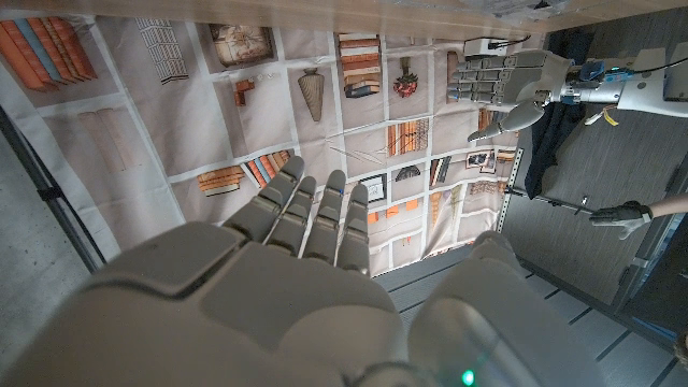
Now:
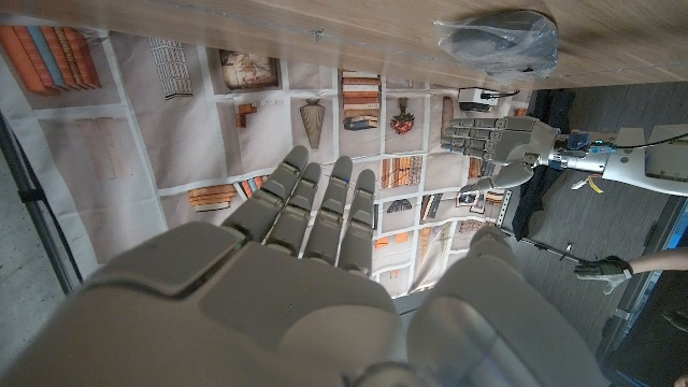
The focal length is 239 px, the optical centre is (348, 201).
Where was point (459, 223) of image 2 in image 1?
[470, 185]
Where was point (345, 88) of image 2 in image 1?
[343, 53]
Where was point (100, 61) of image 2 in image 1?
[91, 50]
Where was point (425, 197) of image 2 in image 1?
[433, 161]
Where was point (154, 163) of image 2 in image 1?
[160, 151]
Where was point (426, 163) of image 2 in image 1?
[432, 126]
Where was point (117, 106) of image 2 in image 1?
[116, 96]
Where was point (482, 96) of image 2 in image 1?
[489, 46]
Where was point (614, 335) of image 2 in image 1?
[631, 284]
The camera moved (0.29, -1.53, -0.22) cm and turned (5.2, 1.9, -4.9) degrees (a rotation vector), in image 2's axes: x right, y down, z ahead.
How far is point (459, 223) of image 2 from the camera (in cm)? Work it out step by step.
Match in image 1: (470, 185)
Lens distortion: small
Without the rotation = (470, 185) rotated by (-5.2, -1.9, 4.9) degrees = (460, 217)
Shift in y = 217 − 223 = -6 px, too small to triangulate
Depth ≈ 112.7 cm
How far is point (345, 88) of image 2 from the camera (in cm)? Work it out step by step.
Match in image 1: (343, 53)
Lens distortion: small, but non-square pixels can throw off triangulation
Depth ≈ 74.2 cm
